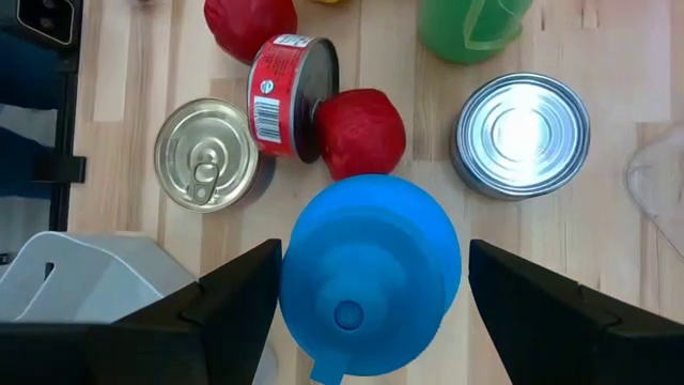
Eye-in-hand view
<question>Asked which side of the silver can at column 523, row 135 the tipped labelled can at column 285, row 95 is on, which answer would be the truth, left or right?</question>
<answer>left</answer>
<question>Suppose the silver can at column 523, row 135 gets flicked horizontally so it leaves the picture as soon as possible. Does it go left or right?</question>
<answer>right</answer>
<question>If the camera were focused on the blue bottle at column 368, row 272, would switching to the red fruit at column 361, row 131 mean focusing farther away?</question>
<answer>yes</answer>
